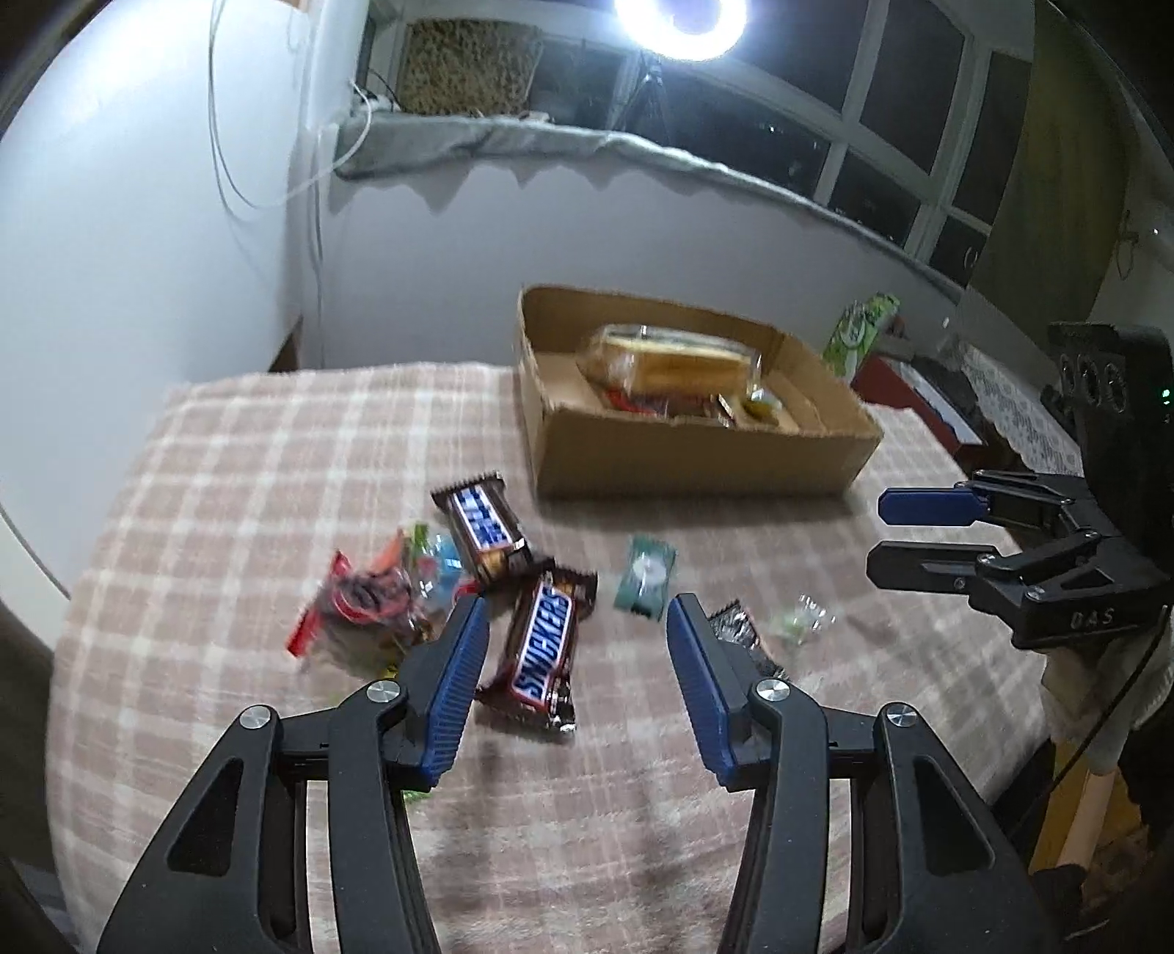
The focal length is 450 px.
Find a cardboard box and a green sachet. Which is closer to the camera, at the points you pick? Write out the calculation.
Cardboard box: pixel (697, 470), depth ≈ 25.3 cm
Green sachet: pixel (646, 577), depth ≈ 22.5 cm
Depths: 22.5 < 25.3
Closer: green sachet
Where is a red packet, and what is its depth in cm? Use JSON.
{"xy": [353, 602], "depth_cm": 15.4}
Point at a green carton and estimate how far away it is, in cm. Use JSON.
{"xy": [861, 330], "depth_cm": 81.1}
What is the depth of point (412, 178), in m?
0.514
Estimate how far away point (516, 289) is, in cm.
68.9
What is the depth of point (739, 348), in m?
0.304
